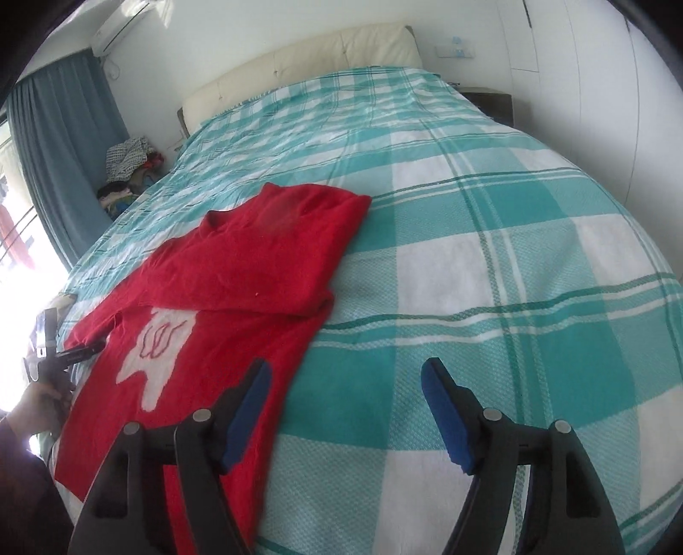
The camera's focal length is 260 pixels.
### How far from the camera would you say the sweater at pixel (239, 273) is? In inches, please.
10.1 inches

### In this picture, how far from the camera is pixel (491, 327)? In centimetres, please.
15.5 centimetres

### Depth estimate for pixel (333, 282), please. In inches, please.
9.1 inches

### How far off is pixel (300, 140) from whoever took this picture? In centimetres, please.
67.1 centimetres

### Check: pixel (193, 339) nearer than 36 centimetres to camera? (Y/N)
Y

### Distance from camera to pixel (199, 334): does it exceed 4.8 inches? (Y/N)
Y

